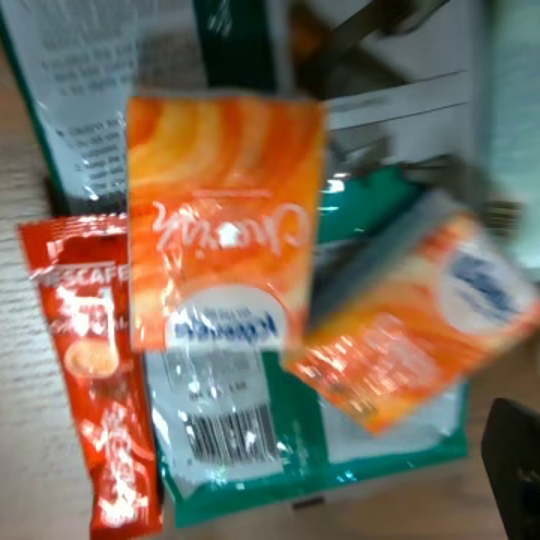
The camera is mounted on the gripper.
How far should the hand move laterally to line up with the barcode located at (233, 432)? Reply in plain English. I need to move sideways to line up with the barcode located at (233, 432), and the move is 0.1 centimetres to the right.
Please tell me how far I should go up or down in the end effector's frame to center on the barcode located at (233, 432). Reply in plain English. The up/down offset of the barcode located at (233, 432) from the tool axis, in gripper coordinates, is 7.0 centimetres down.
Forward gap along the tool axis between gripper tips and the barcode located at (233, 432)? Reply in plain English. The gripper's remaining advance to be level with the barcode located at (233, 432) is 7.8 centimetres.
